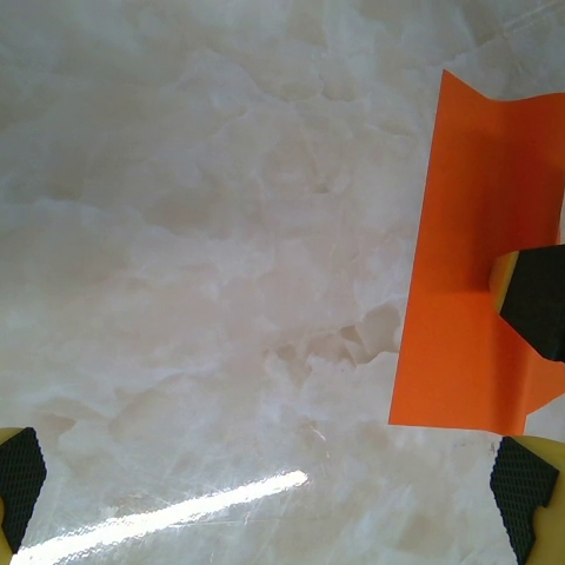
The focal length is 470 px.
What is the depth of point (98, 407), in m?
0.165
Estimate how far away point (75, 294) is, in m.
0.161
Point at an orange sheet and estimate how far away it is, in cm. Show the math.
Position in the image: (469, 373)
Endpoints: (473, 429), (524, 100)
Size in pixels = √((524 − 473)² + (429 − 100)²) = 333 px
Real size ≈ 20.9 cm
Distance from the camera = focal length × real size ÷ size in pixels = 470 × 20.9 ÷ 333 = 29.5 cm
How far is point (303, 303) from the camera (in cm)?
21.0
